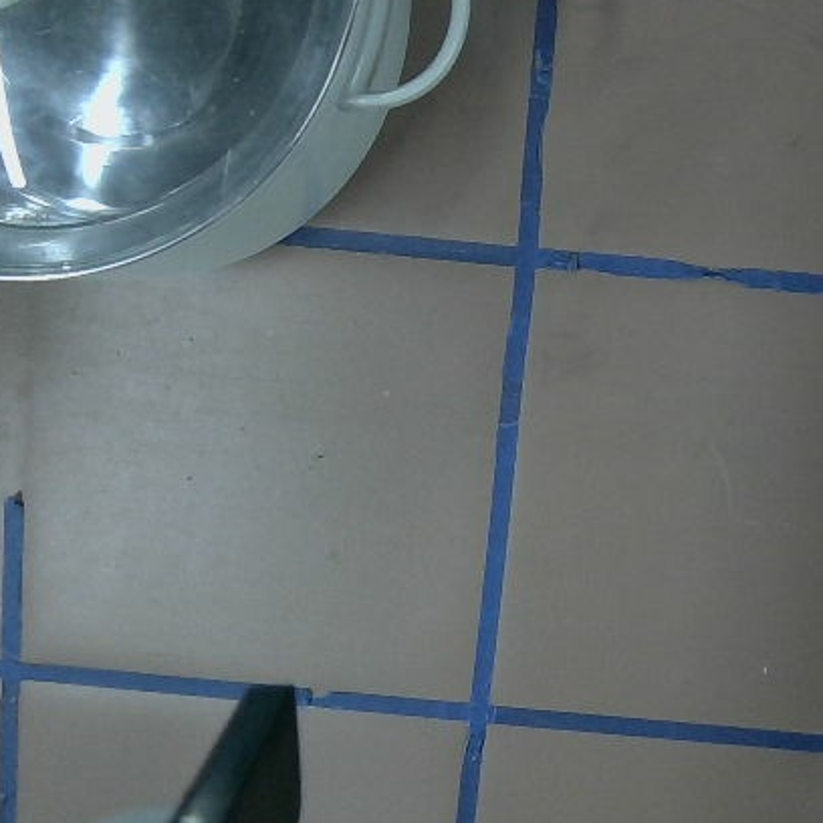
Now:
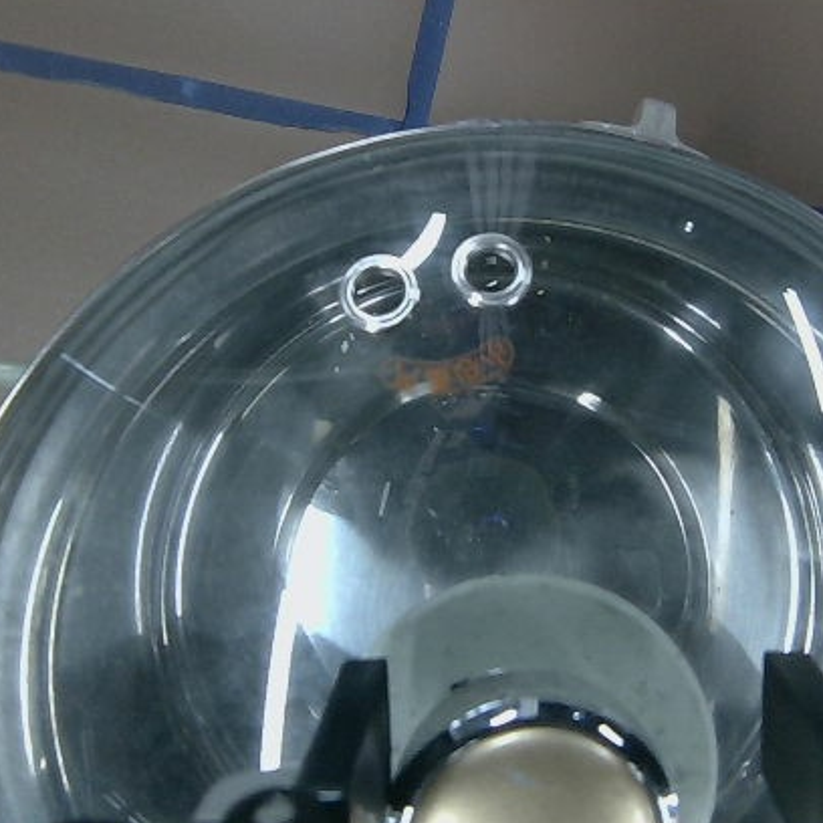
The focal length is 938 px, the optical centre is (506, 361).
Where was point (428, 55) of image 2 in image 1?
out of view
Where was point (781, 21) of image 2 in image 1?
out of view
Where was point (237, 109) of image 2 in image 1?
out of view
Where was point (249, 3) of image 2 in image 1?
out of view
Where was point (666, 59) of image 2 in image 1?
out of view
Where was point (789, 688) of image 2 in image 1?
on the gripper
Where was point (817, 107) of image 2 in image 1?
out of view
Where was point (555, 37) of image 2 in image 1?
out of view
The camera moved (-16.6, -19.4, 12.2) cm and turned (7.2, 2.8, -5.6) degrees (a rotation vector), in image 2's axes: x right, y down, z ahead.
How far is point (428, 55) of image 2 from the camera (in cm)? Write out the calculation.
In image 1: out of view, so can't triangulate
Estimated depth ~ 32.9 cm
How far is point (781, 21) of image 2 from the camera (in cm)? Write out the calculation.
In image 1: out of view, so can't triangulate
Estimated depth ~ 33.4 cm
